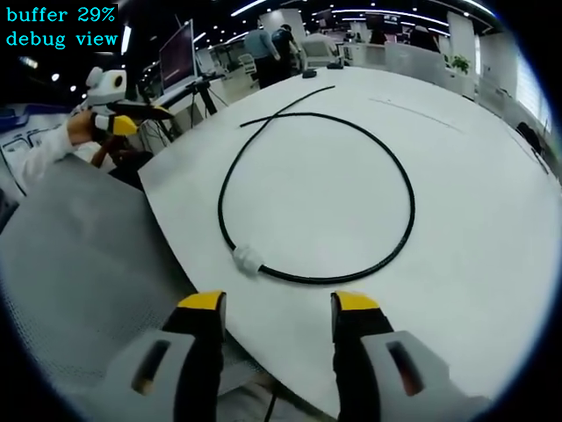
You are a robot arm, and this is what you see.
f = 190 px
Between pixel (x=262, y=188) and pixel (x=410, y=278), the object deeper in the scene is pixel (x=262, y=188).
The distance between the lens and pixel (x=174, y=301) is 17.7 cm.
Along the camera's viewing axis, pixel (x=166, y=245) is 26.0 cm out.
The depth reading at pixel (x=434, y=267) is 13.3 cm.
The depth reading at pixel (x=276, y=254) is 18.8 cm.
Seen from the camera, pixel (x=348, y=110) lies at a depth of 36.7 cm.
